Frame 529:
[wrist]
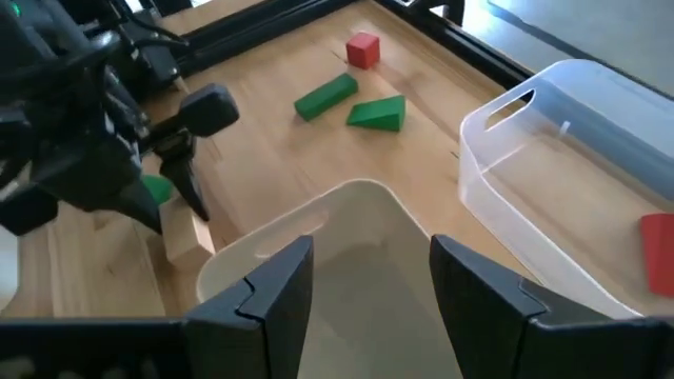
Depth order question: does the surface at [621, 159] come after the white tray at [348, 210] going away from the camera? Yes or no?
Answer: Yes
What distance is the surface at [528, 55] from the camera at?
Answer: 171.6 centimetres.
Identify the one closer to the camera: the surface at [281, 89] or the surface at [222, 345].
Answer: Closer: the surface at [222, 345]
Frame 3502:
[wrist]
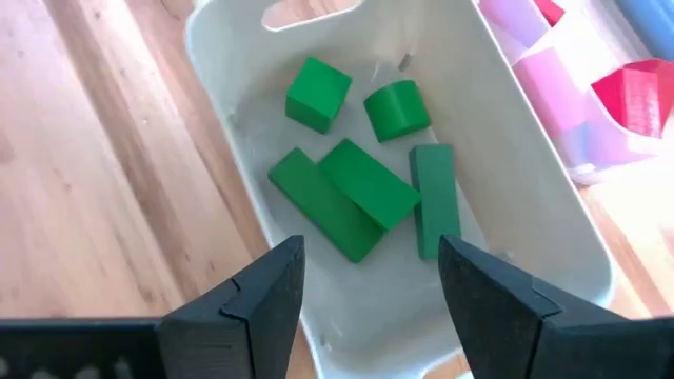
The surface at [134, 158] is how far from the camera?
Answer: Looks like 20.7 centimetres.
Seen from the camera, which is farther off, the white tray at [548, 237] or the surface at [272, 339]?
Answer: I'd go with the white tray at [548, 237].
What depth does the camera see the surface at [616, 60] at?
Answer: Close to 28.3 centimetres.
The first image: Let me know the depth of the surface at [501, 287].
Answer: That's 7.1 centimetres.
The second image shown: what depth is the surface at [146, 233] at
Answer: 20.0 centimetres or so.
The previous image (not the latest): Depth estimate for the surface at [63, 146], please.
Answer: I'd estimate 21.3 centimetres.
